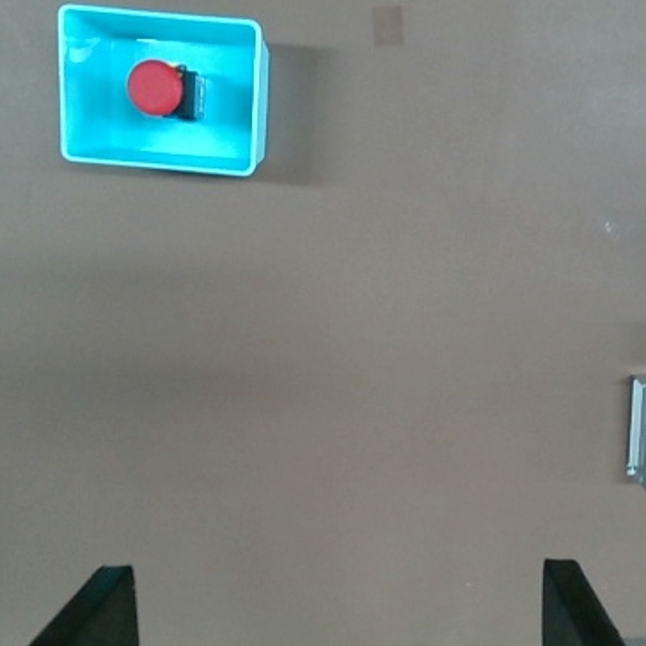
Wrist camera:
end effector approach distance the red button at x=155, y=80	33.2 centimetres
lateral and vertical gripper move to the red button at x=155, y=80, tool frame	15.2 centimetres left / 20.0 centimetres up
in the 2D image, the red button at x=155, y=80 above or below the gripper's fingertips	above
